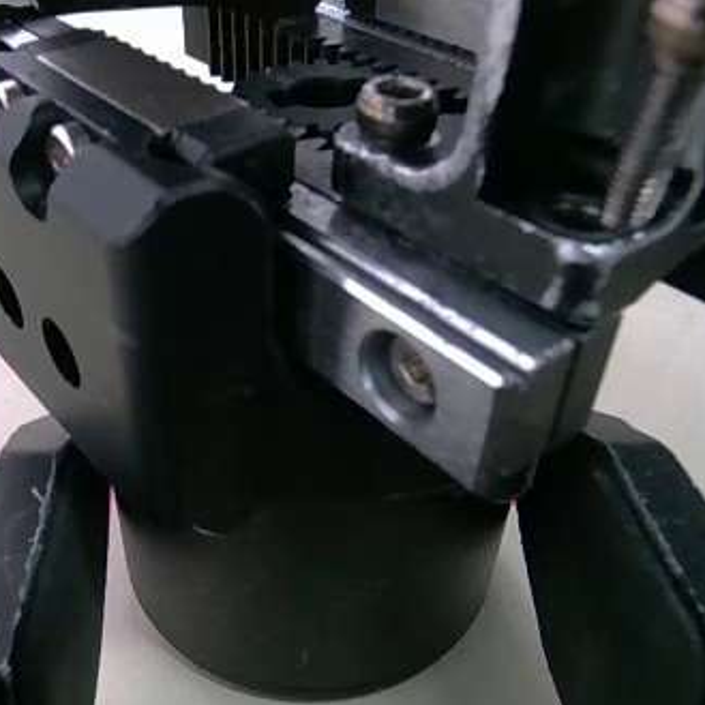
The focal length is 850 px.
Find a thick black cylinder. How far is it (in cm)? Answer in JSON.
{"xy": [333, 596], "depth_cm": 8.1}
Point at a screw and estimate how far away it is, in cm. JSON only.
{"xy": [399, 106], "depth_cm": 5.8}
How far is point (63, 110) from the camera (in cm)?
6.3
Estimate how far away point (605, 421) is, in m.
0.08
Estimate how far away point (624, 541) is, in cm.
6.6
